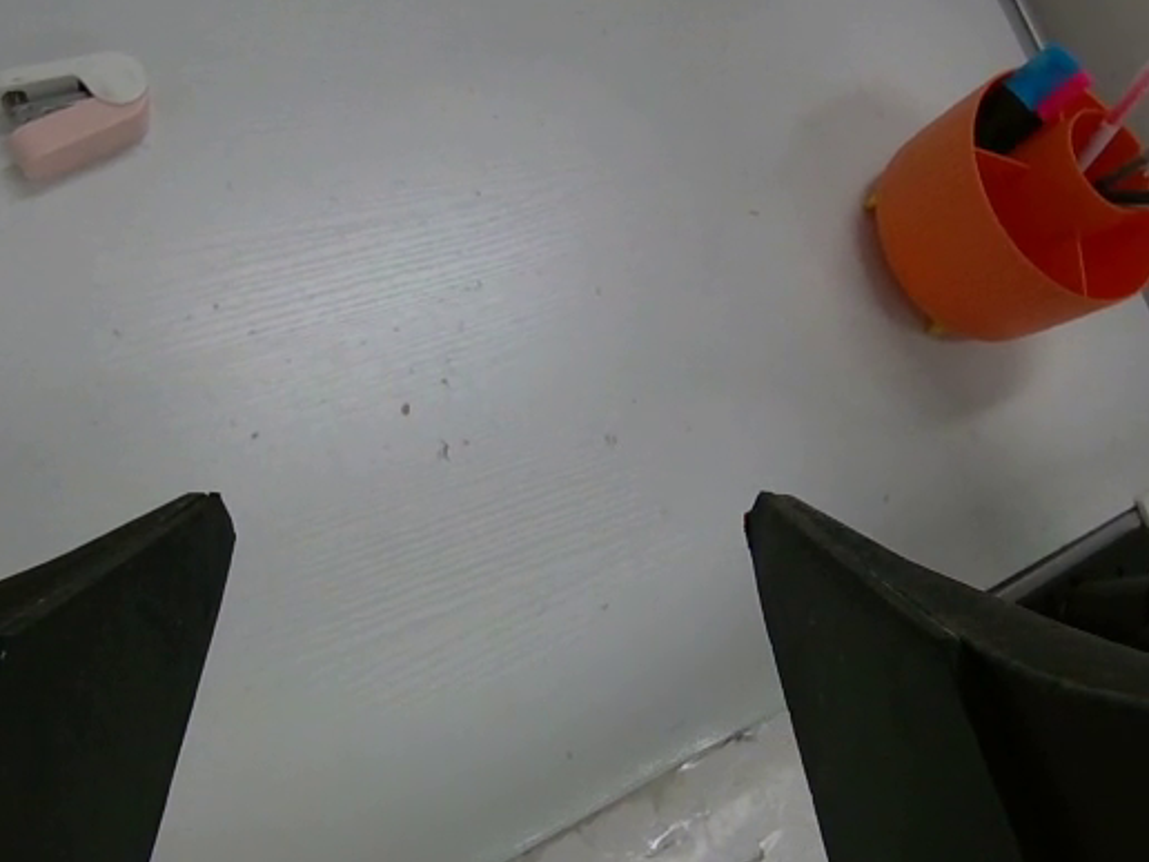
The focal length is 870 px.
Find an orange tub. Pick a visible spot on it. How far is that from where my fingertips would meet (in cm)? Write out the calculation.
Where the fingertips would meet: pixel (488, 511), depth ≈ 14.9 cm
Orange tub: pixel (1009, 248), depth ≈ 46.0 cm
Ahead = object depth - fingertip depth = 46.0 - 14.9 = 31.1 cm
Right of the fingertips ≈ 26.5 cm
Down from the fingertips ≈ -10.5 cm
Distance = √(ahead² + right² + down²) = √(31.1² + 26.5² + (-10.5)²) = 42.2 cm
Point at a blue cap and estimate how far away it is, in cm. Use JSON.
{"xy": [1054, 67], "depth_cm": 48.2}
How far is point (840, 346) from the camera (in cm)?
52.2
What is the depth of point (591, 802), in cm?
39.9
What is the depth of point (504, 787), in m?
0.387
